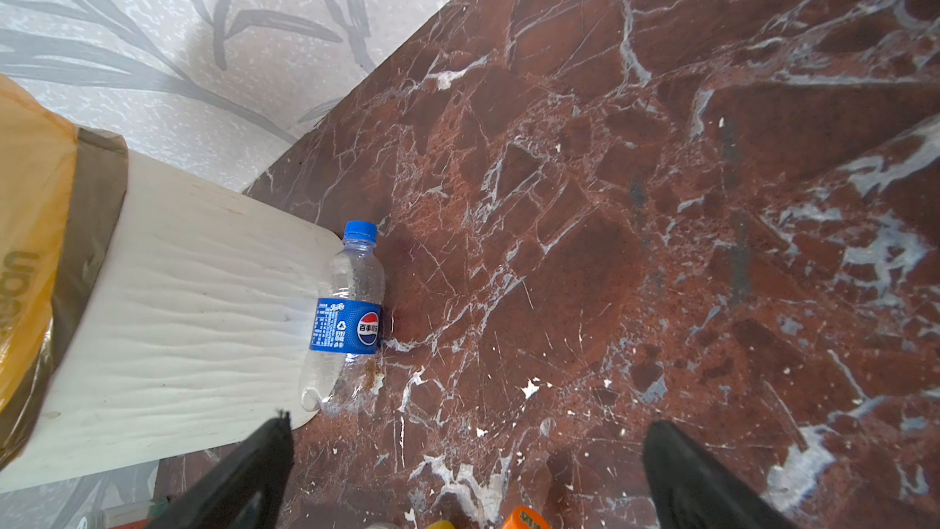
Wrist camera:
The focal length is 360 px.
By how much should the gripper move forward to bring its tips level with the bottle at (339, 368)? 202 millimeters
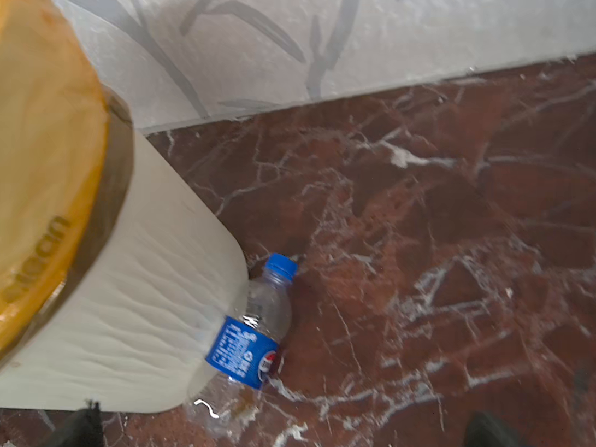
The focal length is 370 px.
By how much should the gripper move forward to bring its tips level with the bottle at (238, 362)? 170 millimeters
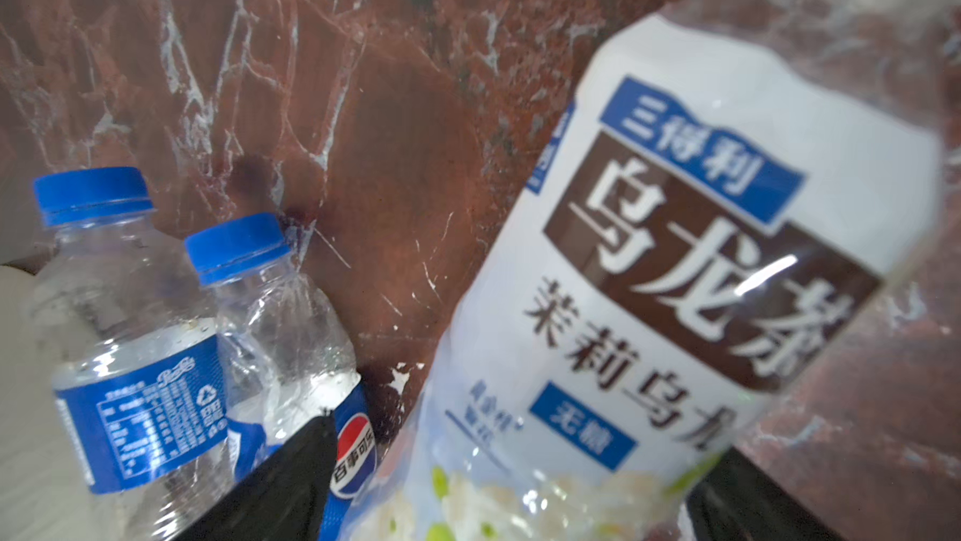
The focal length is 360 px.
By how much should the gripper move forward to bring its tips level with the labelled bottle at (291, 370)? 34 millimeters
